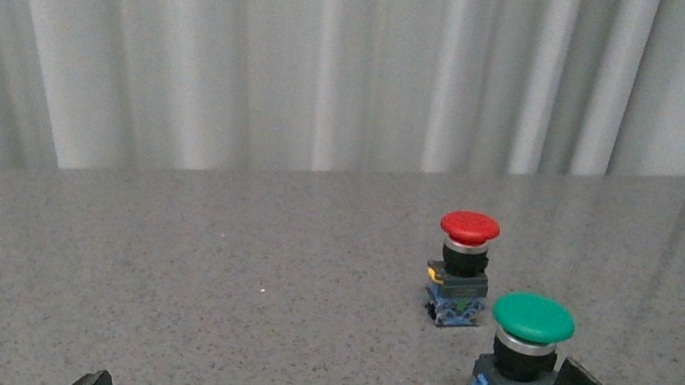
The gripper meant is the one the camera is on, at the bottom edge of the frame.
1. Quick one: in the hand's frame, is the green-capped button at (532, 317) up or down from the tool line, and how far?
82 millimetres down
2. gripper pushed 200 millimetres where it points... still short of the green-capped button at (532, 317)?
no
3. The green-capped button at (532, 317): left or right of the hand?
right
